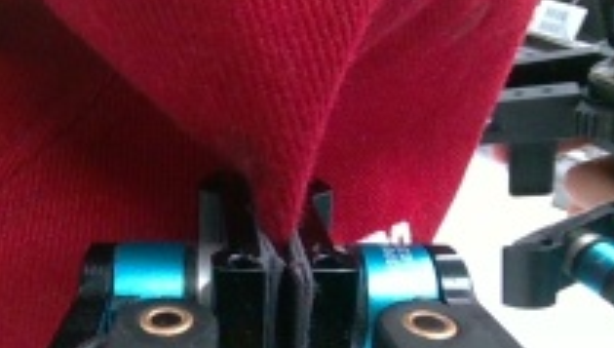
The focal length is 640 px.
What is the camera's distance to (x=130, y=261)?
8.3 centimetres

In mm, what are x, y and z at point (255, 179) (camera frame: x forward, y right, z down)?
(90, -7, 1)

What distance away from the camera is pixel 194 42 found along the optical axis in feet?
0.32

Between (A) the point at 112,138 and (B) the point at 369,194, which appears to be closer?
(A) the point at 112,138

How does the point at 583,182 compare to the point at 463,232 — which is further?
the point at 463,232

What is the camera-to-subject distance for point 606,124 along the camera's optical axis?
0.26m

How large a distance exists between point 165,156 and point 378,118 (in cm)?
5.0

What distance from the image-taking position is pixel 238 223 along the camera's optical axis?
0.09 meters

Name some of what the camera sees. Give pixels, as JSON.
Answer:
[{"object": "red fabric", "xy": [162, 30]}]

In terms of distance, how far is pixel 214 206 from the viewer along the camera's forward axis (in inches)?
3.60

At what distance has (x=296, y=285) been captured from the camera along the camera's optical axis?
8.3cm

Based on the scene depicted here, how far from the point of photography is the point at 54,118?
10.1cm

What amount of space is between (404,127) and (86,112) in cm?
6.8

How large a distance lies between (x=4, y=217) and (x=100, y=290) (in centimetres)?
3.3

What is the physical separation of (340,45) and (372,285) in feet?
0.12

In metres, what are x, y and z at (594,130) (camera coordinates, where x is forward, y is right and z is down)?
(0.261, 0.106, -0.016)

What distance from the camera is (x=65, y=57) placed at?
0.330 ft
